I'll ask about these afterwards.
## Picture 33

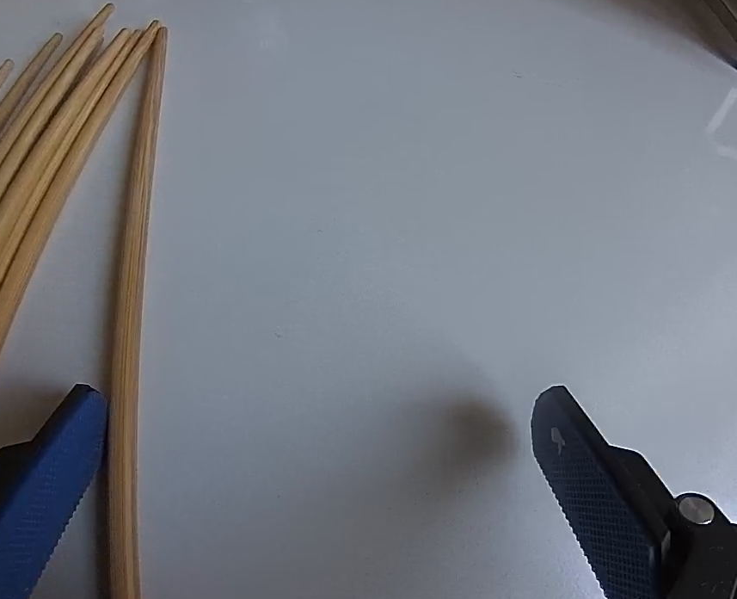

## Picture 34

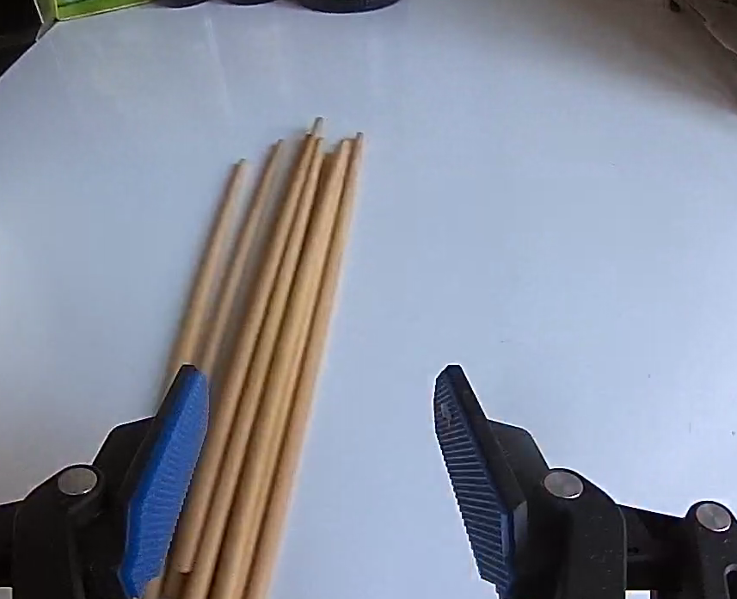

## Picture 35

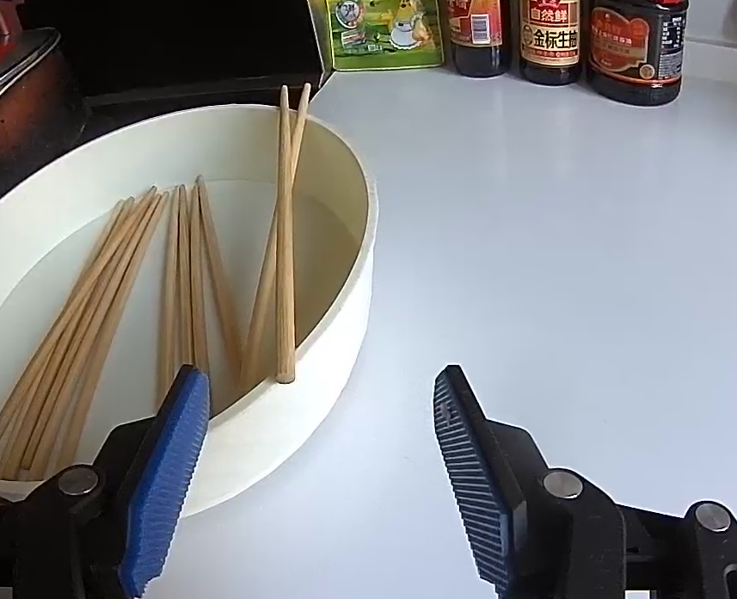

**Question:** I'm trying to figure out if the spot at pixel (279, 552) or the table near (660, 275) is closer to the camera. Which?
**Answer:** spot at pixel (279, 552)

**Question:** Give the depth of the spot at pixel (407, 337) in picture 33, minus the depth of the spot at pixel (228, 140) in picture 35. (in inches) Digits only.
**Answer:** -8.8

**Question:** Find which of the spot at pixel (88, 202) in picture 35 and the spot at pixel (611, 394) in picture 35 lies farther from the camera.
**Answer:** spot at pixel (88, 202) in picture 35

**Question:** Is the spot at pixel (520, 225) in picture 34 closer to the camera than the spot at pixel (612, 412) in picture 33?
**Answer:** No.

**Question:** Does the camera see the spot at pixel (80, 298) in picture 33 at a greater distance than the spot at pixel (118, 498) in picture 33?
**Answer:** Yes.

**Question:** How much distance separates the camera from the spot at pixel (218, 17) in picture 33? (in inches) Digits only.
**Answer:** 7.5

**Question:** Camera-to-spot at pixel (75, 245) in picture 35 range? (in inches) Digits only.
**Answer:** 13.8

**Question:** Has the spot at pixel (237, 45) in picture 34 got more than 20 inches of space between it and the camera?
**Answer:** No.

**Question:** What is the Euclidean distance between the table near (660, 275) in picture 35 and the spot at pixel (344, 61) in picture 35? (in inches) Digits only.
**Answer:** 16.4

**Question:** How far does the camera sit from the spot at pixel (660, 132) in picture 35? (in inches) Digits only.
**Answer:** 15.6

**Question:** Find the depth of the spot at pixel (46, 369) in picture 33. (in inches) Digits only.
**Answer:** 4.5

